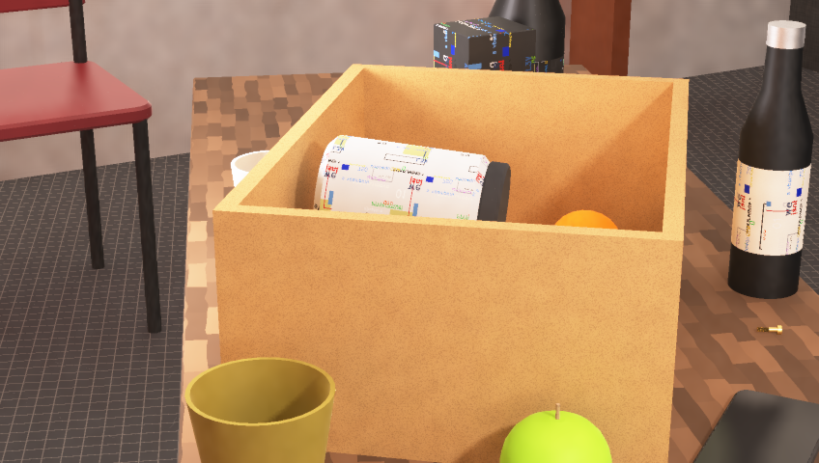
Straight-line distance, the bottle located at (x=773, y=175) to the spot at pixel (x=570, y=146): 7 inches.
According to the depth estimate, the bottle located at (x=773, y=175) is 46 inches from the camera.
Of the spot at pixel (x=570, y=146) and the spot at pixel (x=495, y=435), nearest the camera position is the spot at pixel (x=495, y=435).
